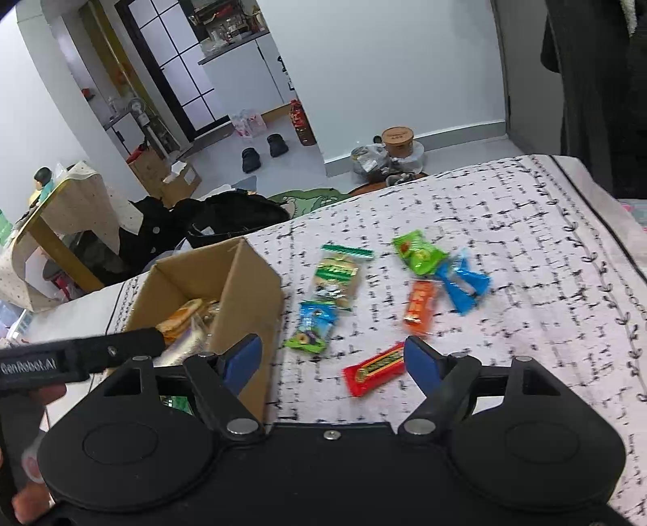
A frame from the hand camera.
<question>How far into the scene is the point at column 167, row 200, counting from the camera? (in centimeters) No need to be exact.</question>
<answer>171</answer>
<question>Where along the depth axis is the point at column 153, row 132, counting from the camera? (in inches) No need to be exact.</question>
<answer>96</answer>
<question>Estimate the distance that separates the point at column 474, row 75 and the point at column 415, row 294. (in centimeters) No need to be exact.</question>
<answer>127</answer>
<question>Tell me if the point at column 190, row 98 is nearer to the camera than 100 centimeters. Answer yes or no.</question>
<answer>No</answer>
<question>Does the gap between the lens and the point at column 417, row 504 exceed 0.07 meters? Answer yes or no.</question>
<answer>No</answer>
